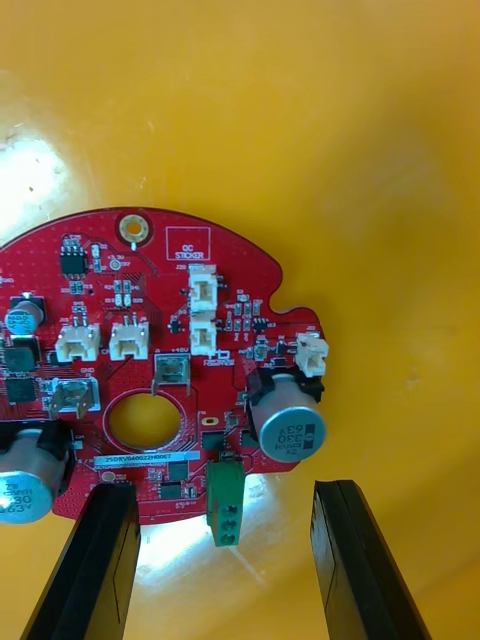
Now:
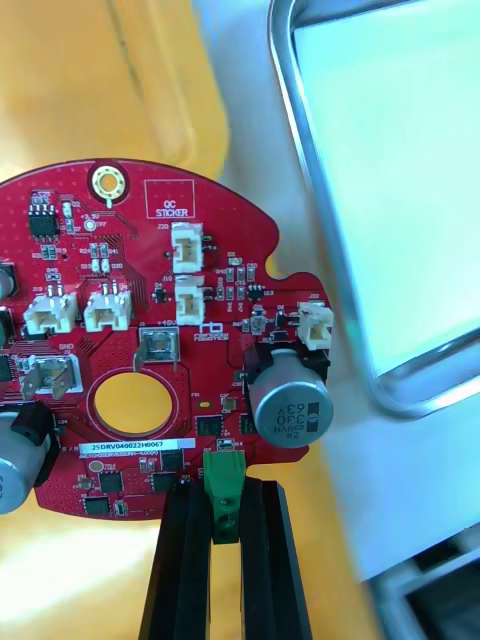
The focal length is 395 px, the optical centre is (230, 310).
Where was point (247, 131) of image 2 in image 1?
out of view
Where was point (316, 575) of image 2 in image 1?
out of view
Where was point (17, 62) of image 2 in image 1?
out of view
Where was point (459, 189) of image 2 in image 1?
out of view
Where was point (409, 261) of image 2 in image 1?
out of view
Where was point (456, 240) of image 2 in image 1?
out of view
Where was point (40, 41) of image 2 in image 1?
out of view
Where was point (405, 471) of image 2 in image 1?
out of view
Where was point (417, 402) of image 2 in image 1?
out of view
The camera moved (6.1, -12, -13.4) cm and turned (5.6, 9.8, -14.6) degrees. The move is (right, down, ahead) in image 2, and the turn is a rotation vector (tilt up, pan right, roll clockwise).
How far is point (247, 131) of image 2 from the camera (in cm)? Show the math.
Match in image 1: out of view, so can't triangulate
Estimated depth ~ 21.8 cm
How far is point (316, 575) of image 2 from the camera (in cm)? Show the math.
Match in image 1: out of view, so can't triangulate
Estimated depth ~ 26.3 cm
